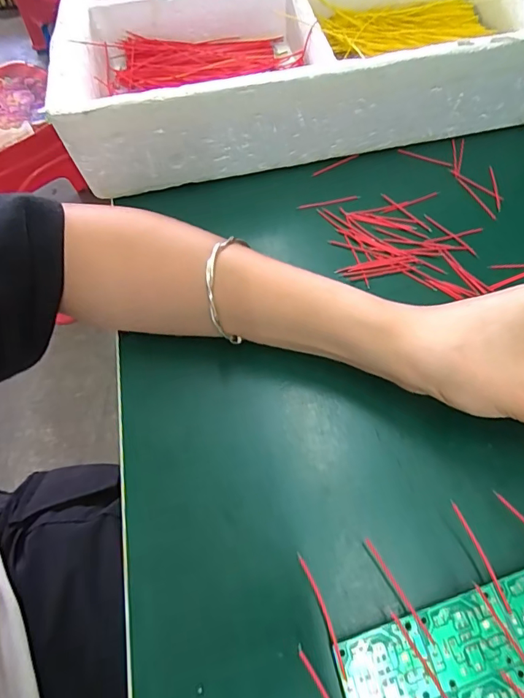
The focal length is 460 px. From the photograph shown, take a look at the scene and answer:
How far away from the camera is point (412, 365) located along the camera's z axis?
0.678ft

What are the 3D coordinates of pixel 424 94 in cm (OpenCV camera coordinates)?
(11.6, -18.3, 29.3)

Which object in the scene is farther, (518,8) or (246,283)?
(518,8)

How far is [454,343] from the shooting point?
19.7 cm

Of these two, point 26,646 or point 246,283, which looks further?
point 26,646

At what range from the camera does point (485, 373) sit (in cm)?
19.3

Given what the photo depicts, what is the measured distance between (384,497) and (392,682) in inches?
2.67

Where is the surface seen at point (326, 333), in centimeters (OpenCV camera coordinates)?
(3.2, -0.9, 22.3)

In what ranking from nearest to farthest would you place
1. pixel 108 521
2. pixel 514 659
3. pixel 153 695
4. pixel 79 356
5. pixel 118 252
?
1. pixel 514 659
2. pixel 153 695
3. pixel 118 252
4. pixel 108 521
5. pixel 79 356

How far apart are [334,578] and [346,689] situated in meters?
0.038

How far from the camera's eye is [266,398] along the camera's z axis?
26.1 centimetres

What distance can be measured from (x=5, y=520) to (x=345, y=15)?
0.491 meters

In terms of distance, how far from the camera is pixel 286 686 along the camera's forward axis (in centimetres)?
21.0

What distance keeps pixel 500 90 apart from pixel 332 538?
320mm

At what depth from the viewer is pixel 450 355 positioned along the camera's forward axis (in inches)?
7.75

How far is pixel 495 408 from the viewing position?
0.199 m

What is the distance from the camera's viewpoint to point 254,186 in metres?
0.346

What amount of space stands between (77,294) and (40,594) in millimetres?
203

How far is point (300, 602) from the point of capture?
220 mm

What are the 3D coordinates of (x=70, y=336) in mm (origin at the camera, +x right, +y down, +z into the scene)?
(-481, -46, 1219)

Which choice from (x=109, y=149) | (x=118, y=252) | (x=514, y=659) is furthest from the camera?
(x=109, y=149)

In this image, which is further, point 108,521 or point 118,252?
point 108,521

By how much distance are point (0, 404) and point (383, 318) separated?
1.173 metres
